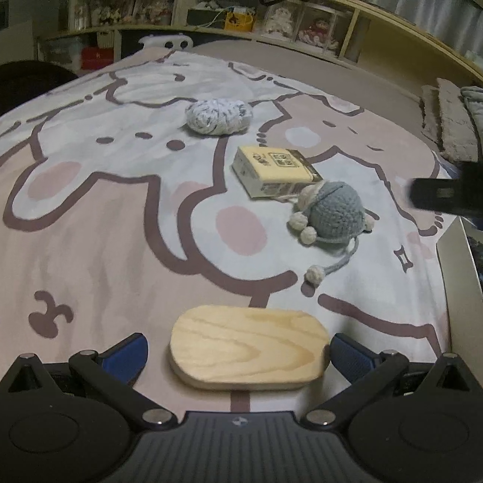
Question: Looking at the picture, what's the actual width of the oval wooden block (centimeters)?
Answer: 4.2 centimetres.

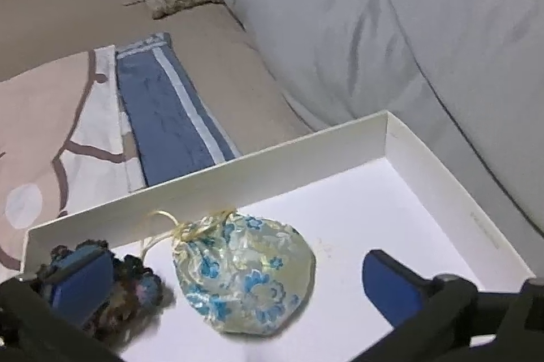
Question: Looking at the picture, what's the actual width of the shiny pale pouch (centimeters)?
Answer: 9.2 centimetres.

